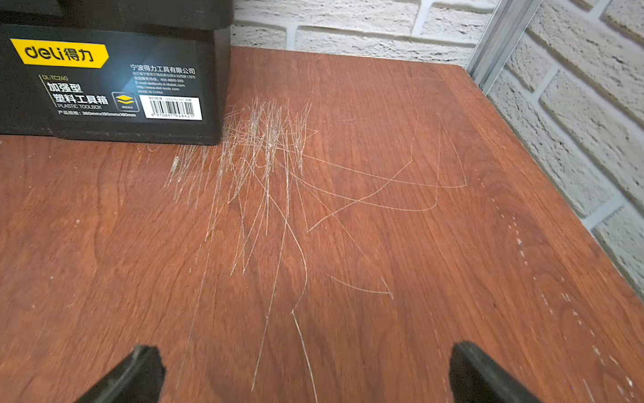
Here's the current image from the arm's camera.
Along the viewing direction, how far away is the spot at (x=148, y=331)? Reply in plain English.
Depth: 170 mm.
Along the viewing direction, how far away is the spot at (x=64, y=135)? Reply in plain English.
Depth: 234 mm.
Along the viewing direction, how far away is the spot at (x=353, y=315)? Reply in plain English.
Depth: 197 mm.
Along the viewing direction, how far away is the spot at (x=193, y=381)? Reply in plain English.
Depth: 160 mm.
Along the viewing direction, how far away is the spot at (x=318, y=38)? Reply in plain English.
Depth: 431 mm.
